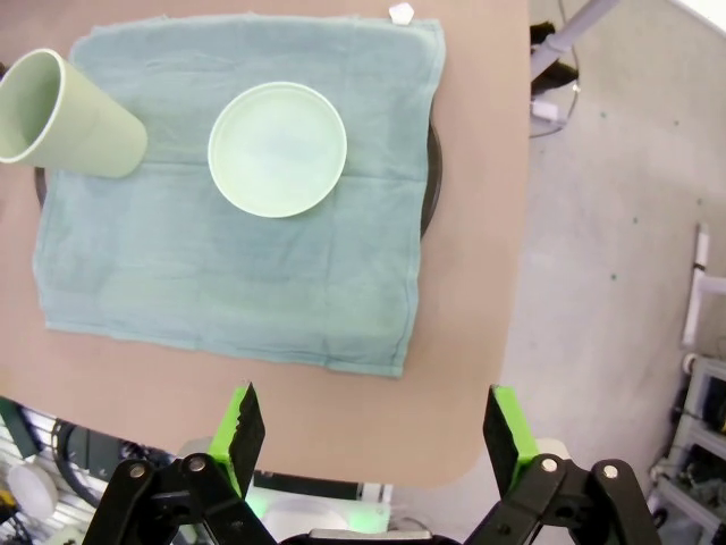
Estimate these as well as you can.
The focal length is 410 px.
In the depth comparison of the pale green cup at column 62, row 114 and the bare table at column 477, row 342, the closer one is the pale green cup.
The distance separating the spot at pixel column 141, row 321 and the pale green cup at column 62, row 114 is roughly 21.8 cm.
The Euclidean distance from the teal mat at column 228, row 261 to the spot at pixel column 48, row 56 measures 24.0 cm.
The additional distance from the camera to the spot at pixel column 141, row 321, beyond the spot at pixel column 48, row 56, is 16.3 cm.
Straight-line distance, the bare table at column 477, row 342 to the pale green bowl at column 278, row 149: 26.1 cm.
From where the picture was taken, the spot at pixel column 382, row 43 is about 34.5 cm away.
Along the camera's viewing axis, the teal mat at column 228, row 261 is 36.1 cm out.
The distance between the lens and the pale green bowl at column 278, row 149 is 35.4 cm.
